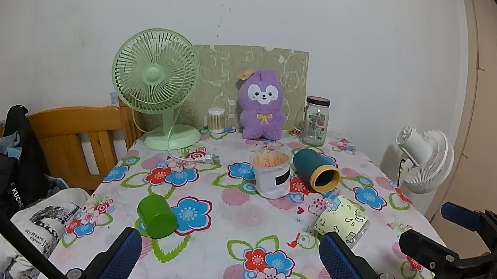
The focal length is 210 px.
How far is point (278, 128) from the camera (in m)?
0.630
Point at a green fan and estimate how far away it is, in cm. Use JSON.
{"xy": [156, 79], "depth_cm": 43.9}
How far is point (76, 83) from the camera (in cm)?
60.0
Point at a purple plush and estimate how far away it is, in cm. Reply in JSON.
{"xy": [262, 107], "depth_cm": 60.2}
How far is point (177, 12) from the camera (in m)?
0.526
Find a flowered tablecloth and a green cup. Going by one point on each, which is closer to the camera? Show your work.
Flowered tablecloth: pixel (213, 277), depth ≈ 24.6 cm
Green cup: pixel (158, 216), depth ≈ 28.3 cm
Comparison: 24.6 < 28.3
Closer: flowered tablecloth
